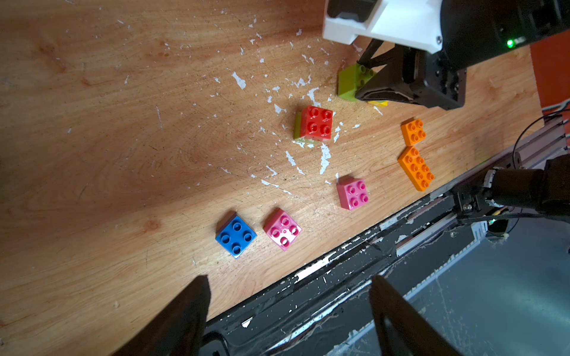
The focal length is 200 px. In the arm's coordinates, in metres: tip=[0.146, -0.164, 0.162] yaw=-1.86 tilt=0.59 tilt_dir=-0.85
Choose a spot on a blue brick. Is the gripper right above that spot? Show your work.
Blue brick: at (235, 235)
Spot straight below the gripper: (248, 224)
Error right in the picture: about -0.013 m
Error up in the picture: about -0.010 m
Picture right, in the arm's axes = (cos(yaw), sin(yaw)) = (cos(-1.86), sin(-1.86)) = (-0.285, -0.958)
Picture up, in the arm's axes = (-sin(yaw), cos(yaw)) = (0.958, -0.285)
Move = error right * picture right + error up * picture up = -0.013 * (-0.285, -0.958) + (-0.010) * (0.958, -0.285) = (-0.006, 0.015) m
Target = tip + move = (0.146, -0.164) + (-0.006, 0.015) = (0.140, -0.149) m
Length of the move = sqrt((-0.006)^2 + 0.015^2) = 0.016 m
Lined up (within 0.02 m)? 0.016 < 0.02, so yes
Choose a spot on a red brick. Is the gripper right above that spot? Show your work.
Red brick: at (318, 123)
Spot straight below the gripper: (248, 224)
Error right in the picture: about 0.075 m
Error up in the picture: about 0.105 m
Picture right, in the arm's axes = (cos(yaw), sin(yaw)) = (cos(-1.86), sin(-1.86)) = (-0.285, -0.958)
Picture up, in the arm's axes = (-sin(yaw), cos(yaw)) = (0.958, -0.285)
Move = error right * picture right + error up * picture up = 0.075 * (-0.285, -0.958) + 0.105 * (0.958, -0.285) = (0.079, -0.102) m
Target = tip + move = (0.146, -0.164) + (0.079, -0.102) = (0.225, -0.266) m
Length of the move = sqrt(0.079^2 + (-0.102)^2) = 0.129 m
Lined up (within 0.02 m)? 0.129 >= 0.02, so no
